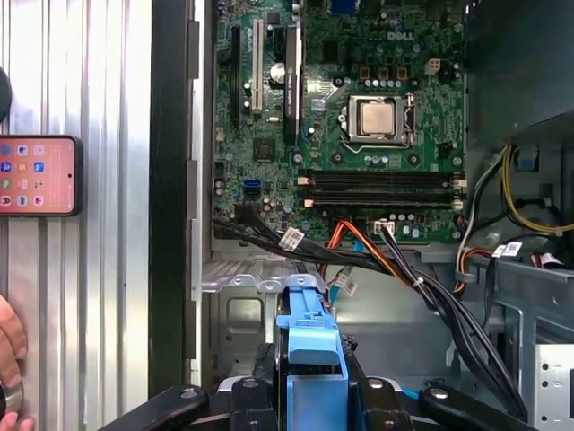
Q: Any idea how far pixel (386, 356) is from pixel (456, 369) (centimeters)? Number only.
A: 7.5
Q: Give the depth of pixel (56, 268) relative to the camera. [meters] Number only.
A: 0.356
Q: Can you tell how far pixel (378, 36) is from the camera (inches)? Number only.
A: 13.7
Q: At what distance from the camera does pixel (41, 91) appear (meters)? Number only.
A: 0.354
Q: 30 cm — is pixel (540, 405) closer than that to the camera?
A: yes
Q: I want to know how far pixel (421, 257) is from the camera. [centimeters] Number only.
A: 35.7
